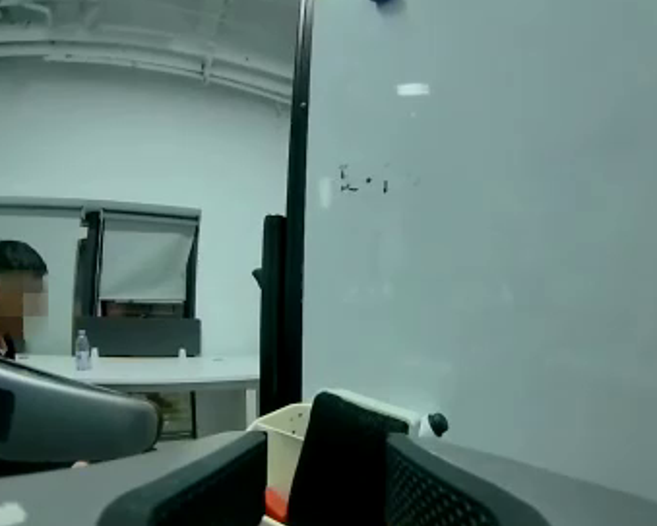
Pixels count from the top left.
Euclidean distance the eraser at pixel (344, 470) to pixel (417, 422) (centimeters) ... 4
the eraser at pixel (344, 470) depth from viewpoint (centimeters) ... 12
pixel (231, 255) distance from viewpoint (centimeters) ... 205
